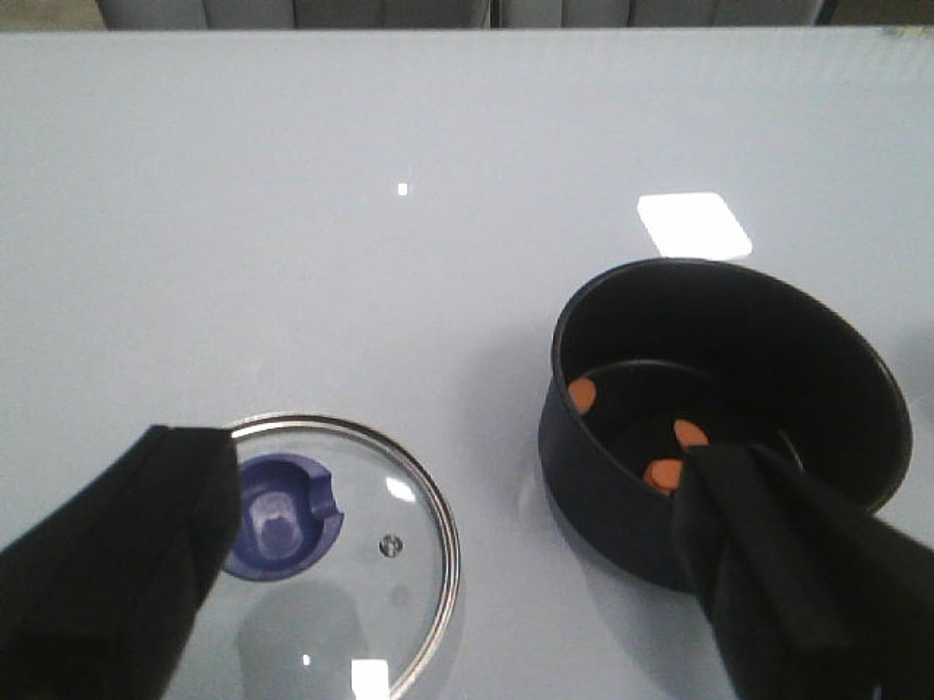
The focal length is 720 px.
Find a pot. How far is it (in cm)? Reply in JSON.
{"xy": [613, 498], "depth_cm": 32.8}
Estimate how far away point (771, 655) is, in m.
0.08
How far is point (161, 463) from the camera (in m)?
0.10
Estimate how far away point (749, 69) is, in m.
0.78
